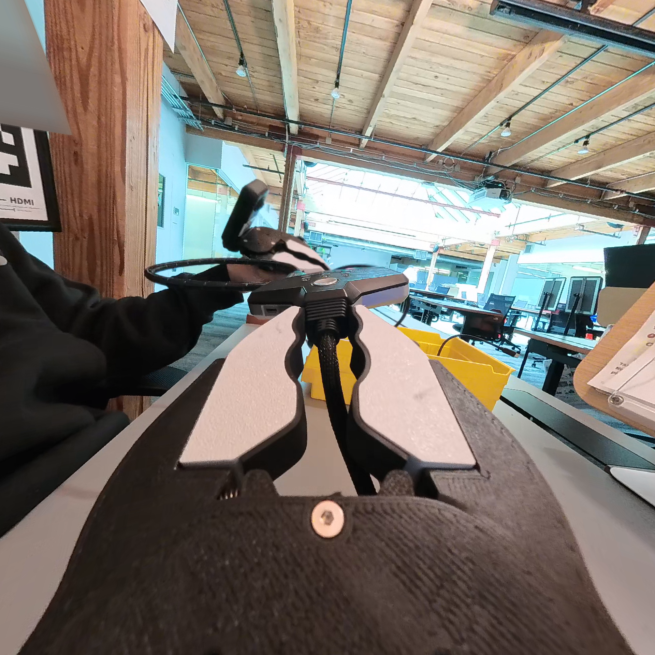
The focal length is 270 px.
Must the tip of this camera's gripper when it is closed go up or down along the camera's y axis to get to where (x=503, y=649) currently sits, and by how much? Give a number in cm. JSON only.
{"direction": "down", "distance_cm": 5.1}

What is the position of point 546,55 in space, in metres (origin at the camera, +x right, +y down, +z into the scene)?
(2.006, -2.493, 2.515)

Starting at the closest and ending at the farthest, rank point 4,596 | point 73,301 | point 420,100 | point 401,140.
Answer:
point 4,596 < point 73,301 < point 420,100 < point 401,140

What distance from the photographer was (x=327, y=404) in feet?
0.38

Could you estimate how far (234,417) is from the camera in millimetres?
73

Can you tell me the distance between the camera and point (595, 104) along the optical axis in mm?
3277

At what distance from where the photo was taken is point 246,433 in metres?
0.07

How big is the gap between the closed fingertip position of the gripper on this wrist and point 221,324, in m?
3.77

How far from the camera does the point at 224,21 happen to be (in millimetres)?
3037

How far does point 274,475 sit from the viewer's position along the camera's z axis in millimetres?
74

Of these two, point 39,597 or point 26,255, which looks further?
point 26,255

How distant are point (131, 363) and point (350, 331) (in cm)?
41.8

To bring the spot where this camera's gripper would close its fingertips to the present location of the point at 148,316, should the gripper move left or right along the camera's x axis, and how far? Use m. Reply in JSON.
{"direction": "left", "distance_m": 0.274}

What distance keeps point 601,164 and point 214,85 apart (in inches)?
237.41

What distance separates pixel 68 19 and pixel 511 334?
5.70m

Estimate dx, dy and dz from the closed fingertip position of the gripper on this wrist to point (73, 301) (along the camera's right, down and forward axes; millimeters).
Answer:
(-356, -28, 241)

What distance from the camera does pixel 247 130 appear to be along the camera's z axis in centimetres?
472.8

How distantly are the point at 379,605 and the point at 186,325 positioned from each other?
466 mm

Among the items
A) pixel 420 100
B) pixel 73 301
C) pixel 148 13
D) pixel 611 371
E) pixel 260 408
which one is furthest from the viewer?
pixel 420 100

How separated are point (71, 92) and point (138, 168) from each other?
0.585 ft

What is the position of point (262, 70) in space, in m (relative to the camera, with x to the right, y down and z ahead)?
(-0.883, -3.475, 3.715)

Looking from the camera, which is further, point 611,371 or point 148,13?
point 148,13

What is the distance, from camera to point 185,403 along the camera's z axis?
0.254ft

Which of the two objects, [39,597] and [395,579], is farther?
[39,597]

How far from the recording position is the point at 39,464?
203mm

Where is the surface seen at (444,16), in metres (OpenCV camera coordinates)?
(1.106, -2.947, 2.602)

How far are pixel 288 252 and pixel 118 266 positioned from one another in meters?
0.57
